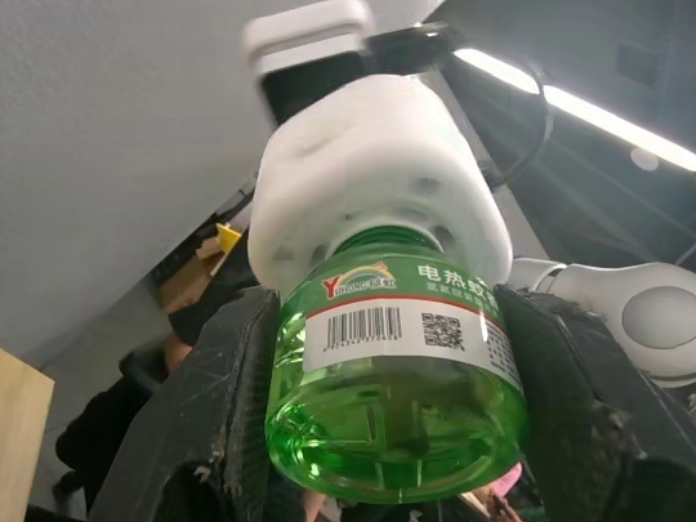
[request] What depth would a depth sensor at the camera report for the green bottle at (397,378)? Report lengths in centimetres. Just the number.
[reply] 7.0
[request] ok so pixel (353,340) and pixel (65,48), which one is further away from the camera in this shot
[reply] pixel (65,48)
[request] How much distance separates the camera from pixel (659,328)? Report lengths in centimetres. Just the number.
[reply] 26.9
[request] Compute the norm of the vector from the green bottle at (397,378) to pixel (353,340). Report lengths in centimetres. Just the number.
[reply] 0.8
